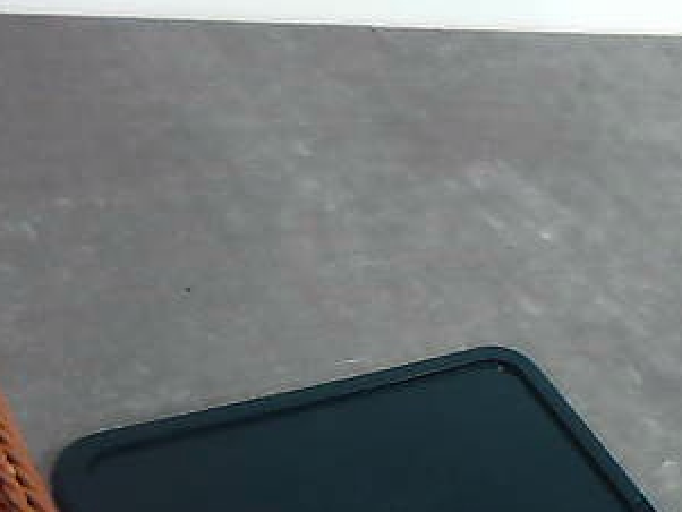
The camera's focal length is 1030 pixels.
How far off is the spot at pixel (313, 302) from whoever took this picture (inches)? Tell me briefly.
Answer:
It's 23.7 inches away.
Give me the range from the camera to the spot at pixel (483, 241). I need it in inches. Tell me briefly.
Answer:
Around 27.3 inches.
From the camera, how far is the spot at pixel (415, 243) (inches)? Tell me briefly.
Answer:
The depth is 26.6 inches.
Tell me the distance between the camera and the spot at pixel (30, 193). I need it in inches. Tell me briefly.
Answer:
24.4 inches, roughly.
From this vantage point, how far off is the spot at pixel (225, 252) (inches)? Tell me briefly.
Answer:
The depth is 24.4 inches.
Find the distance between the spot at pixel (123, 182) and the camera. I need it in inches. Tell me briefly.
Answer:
About 25.6 inches.
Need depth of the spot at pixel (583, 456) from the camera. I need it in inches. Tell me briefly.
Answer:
I'd estimate 21.3 inches.
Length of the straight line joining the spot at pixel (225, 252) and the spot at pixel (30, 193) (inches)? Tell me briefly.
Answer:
Roughly 4.4 inches.
